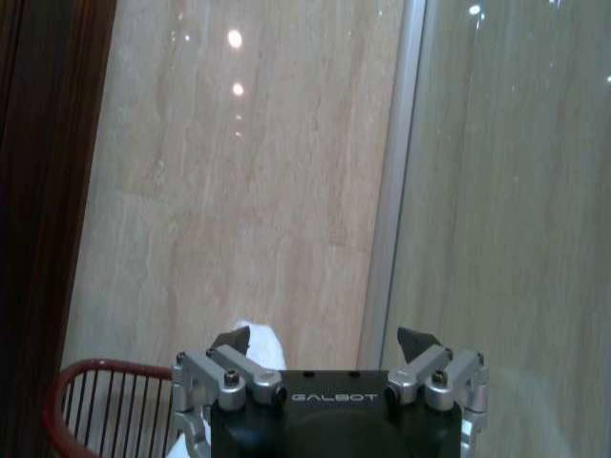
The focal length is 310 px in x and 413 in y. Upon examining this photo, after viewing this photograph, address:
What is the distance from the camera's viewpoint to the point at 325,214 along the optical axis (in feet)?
1.946

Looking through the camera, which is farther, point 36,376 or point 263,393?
point 36,376

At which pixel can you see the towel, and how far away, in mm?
(258, 343), 432 mm

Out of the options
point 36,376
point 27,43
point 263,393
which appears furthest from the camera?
point 27,43

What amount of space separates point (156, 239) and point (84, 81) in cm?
21.4

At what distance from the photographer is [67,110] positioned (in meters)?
0.477

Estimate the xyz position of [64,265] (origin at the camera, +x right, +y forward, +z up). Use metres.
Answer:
(-0.382, 0.471, -0.035)

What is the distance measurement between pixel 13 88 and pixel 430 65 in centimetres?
77.6

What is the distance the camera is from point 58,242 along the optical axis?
1.545 ft

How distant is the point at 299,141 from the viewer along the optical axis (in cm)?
58.1

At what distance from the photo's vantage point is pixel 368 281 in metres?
0.611

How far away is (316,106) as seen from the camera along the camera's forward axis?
589mm

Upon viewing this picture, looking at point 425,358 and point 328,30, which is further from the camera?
point 328,30

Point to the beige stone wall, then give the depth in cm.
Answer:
[228,192], 55.1 cm

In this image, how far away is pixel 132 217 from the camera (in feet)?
1.682

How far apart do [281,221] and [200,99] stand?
21.5 cm

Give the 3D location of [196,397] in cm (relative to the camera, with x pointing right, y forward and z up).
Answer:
(-5.6, 15.1, -6.0)

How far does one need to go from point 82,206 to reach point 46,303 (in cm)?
12.3

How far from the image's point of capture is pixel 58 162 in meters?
0.474
